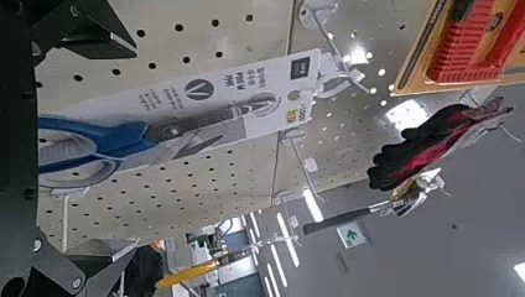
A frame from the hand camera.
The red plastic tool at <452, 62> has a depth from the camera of 21 centimeters.
